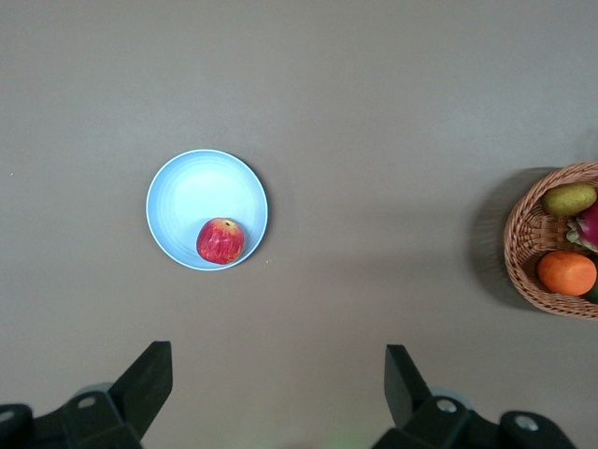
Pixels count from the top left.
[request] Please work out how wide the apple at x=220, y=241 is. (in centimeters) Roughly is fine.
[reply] 7 cm
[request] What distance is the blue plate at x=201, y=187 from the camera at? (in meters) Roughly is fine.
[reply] 0.60 m
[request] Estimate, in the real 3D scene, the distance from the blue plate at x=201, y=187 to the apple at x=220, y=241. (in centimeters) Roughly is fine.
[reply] 11 cm
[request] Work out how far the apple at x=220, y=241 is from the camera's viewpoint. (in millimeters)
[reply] 555 mm
